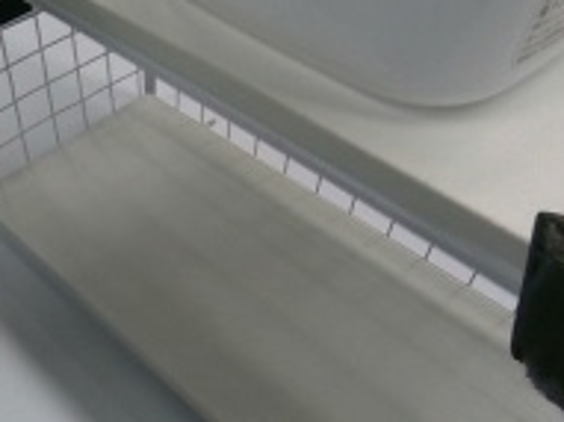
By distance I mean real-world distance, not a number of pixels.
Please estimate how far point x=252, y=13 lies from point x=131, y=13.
~1.6 in
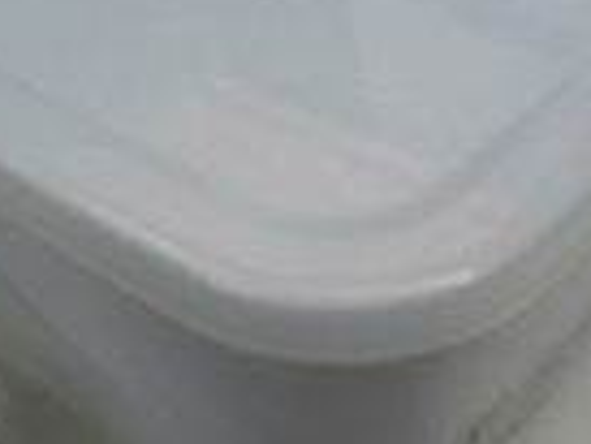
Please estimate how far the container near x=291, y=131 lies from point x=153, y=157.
~0.7 in
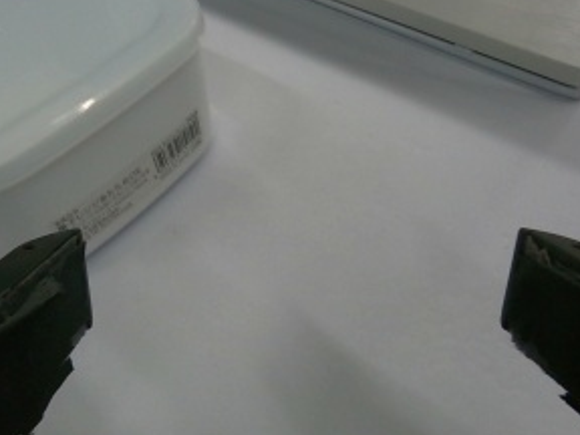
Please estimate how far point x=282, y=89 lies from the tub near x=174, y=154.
~3.0 in
